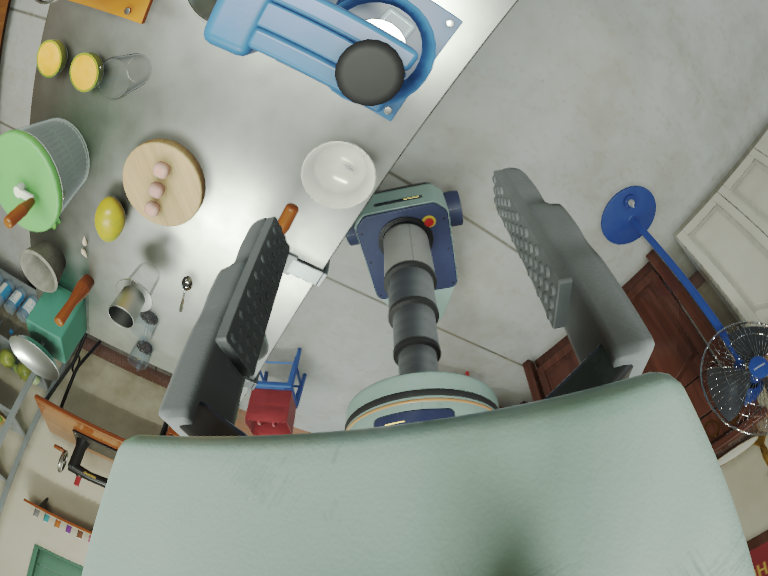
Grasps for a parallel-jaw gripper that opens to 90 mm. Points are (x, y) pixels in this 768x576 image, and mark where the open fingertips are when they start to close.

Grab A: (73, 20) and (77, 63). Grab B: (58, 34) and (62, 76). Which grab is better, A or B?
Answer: B

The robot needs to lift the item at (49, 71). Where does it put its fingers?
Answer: [[56, 33], [61, 77]]

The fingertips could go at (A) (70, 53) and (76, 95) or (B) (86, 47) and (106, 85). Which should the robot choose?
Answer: B

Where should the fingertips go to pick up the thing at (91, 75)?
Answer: [[89, 46], [97, 91]]

